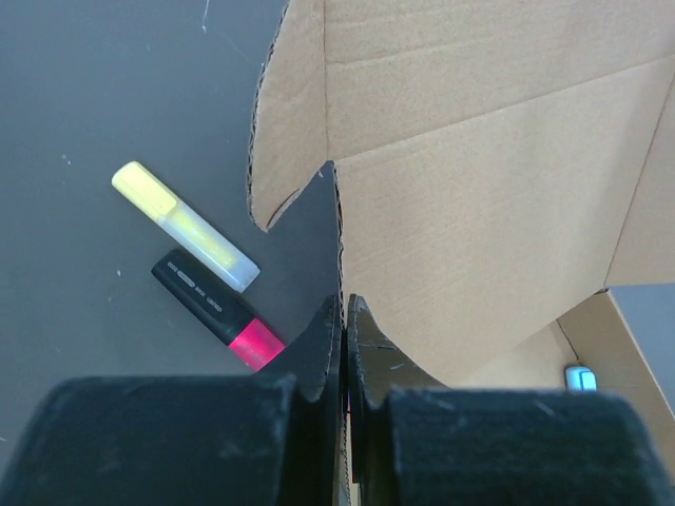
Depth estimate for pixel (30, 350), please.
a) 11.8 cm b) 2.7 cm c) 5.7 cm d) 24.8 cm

d) 24.8 cm

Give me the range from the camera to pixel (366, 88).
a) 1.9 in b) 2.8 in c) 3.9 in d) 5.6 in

d) 5.6 in

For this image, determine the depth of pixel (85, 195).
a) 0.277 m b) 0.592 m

a) 0.277 m

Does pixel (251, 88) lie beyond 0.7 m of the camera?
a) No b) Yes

a) No

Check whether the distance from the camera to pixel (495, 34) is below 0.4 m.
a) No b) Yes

b) Yes

